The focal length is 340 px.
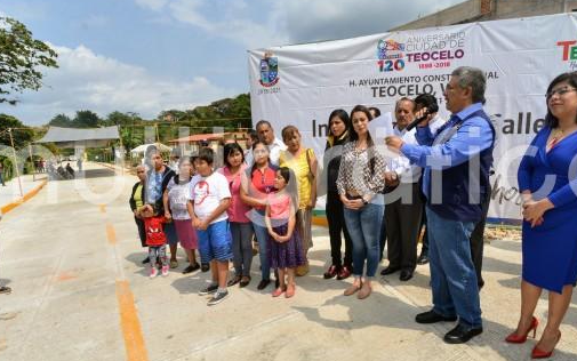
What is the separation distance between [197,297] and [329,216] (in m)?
1.62

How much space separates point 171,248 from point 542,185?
4158 mm

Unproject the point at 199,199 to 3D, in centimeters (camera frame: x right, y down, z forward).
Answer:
(-88, 19, 344)

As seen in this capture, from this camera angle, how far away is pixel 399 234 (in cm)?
367

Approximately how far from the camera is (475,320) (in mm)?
2383

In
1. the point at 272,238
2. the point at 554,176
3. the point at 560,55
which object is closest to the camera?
the point at 554,176

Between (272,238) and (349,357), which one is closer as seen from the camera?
(349,357)

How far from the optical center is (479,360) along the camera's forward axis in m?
2.18

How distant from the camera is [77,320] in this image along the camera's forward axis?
326 centimetres

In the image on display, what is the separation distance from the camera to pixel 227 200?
335 cm

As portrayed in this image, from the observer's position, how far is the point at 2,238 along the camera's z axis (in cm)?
705

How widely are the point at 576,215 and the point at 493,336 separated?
1.08 metres

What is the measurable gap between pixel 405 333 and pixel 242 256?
1824mm

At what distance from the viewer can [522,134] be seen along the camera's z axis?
14.5 feet

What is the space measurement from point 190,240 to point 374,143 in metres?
2.59

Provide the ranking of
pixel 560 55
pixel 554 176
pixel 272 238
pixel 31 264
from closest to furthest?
pixel 554 176
pixel 272 238
pixel 560 55
pixel 31 264

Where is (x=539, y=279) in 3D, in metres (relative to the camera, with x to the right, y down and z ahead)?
(1.60, 0.63, 2.08)

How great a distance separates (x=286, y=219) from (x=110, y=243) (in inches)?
165

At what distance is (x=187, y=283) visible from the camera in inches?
155

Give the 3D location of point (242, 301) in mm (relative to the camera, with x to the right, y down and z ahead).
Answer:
(-433, 1171, 3326)

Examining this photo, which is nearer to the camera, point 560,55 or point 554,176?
point 554,176

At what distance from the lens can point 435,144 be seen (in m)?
2.30

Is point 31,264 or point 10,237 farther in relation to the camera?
point 10,237
